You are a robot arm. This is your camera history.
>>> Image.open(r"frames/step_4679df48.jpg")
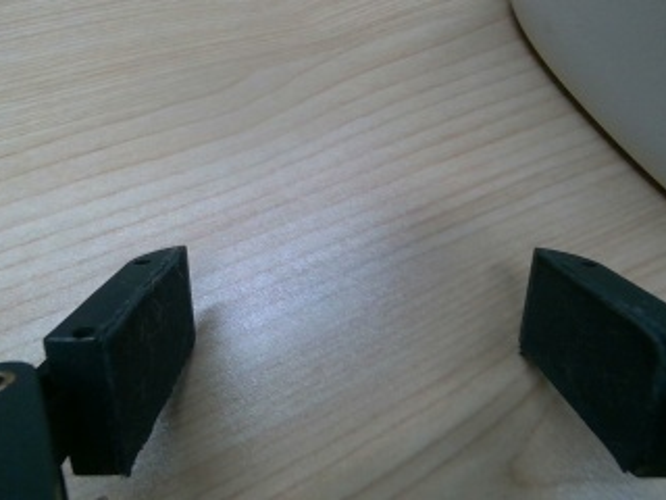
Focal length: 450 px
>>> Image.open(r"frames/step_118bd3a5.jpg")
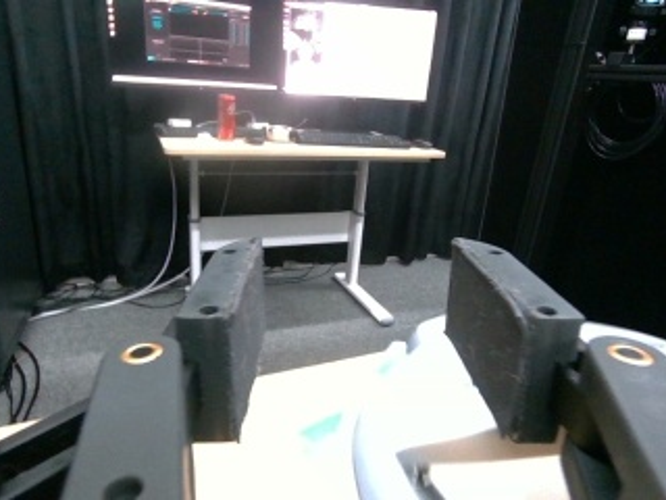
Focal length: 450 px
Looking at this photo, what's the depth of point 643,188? 1336 mm
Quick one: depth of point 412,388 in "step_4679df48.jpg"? 99 mm
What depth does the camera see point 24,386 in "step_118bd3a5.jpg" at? 1333 mm
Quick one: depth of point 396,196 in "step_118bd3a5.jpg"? 2406 mm
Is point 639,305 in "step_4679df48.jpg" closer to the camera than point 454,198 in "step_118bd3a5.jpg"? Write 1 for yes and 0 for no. 1
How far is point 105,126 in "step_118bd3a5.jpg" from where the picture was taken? 1740 mm
